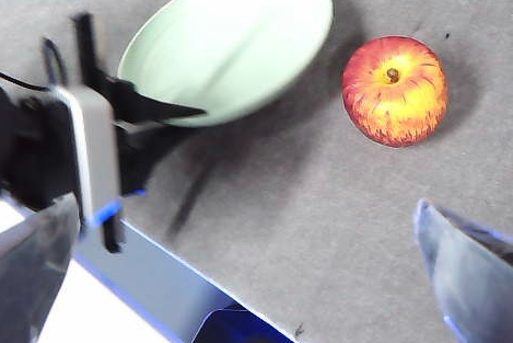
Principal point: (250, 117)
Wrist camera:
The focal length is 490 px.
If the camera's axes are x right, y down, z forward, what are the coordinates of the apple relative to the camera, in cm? [9.4, -1.8, 31.9]
